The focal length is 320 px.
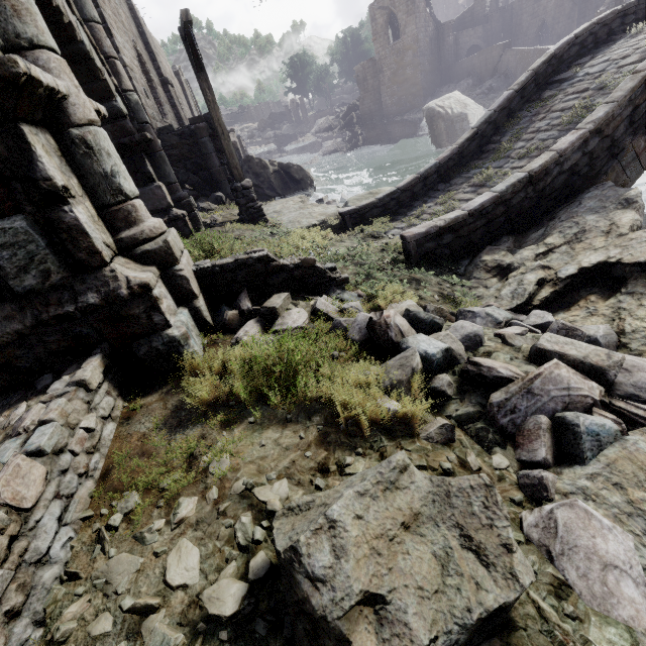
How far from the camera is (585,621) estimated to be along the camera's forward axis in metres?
1.61

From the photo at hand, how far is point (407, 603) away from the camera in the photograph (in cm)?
141

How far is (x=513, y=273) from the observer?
570cm

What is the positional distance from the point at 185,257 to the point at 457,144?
9.16m

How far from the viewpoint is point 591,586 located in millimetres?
1703

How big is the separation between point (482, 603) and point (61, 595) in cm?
225

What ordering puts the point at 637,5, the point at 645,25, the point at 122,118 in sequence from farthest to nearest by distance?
the point at 637,5 → the point at 645,25 → the point at 122,118

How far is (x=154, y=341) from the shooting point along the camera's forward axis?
10.9 feet

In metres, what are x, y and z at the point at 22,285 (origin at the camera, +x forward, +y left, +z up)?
(2.97, 2.76, 0.35)

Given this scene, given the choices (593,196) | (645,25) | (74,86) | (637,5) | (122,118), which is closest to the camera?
(74,86)

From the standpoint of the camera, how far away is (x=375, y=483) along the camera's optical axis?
1743 millimetres

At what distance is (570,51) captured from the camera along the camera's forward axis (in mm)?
9414

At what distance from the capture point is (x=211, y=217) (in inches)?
394

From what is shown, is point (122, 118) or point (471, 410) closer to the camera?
point (471, 410)

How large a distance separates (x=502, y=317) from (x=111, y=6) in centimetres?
1858

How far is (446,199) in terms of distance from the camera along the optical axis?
9008 mm

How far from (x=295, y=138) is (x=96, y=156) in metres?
68.9

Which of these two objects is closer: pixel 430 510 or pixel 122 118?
pixel 430 510

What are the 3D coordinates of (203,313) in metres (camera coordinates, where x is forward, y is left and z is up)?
(4.12, 1.52, 0.12)

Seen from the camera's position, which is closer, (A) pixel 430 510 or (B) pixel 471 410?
(A) pixel 430 510

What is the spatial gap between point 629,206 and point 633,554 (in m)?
6.06

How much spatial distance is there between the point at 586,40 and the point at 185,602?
1498 centimetres

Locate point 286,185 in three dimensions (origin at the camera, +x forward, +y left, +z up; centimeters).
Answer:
(1745, 199, 744)
